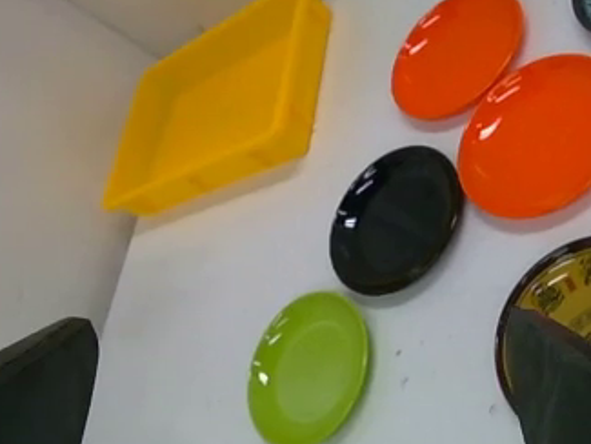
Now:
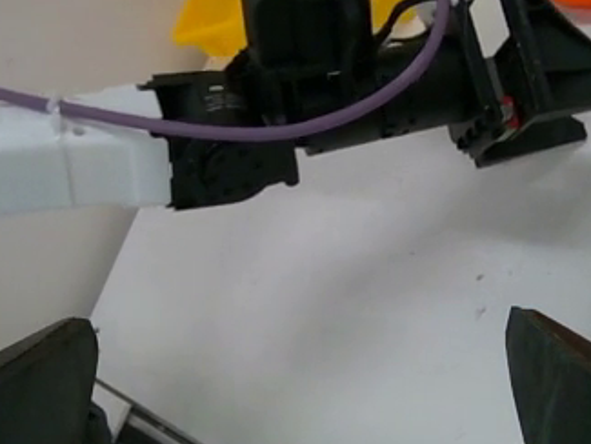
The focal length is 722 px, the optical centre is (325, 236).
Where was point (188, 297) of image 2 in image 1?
[151, 434]
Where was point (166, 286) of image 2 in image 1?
[129, 430]
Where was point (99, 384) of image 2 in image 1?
out of view
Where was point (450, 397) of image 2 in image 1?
out of view
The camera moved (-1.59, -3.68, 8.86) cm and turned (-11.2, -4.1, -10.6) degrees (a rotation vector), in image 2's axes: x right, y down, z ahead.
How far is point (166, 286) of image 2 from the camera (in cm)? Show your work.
Same point in image 1: (129, 430)
Lens distortion: small
Corrected for the turn = (129, 430) rotated by (11.2, 4.1, 10.6) degrees = (170, 251)
Disparity in y = 251 - 286 = -35 px
Pixels from centre = 251 - 236 = 15 px
Depth = (focal length * move down - pixels from centre * move ahead) / disparity = (722 * (-3.68) - 15 * 8.86) / (-35) = (-2656.96 - 132.9) / (-35) = -2789.86 / (-35) = 79.7 cm
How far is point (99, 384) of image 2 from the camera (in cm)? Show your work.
Same point in image 1: out of view, so can't triangulate
Depth ≈ 81.2 cm
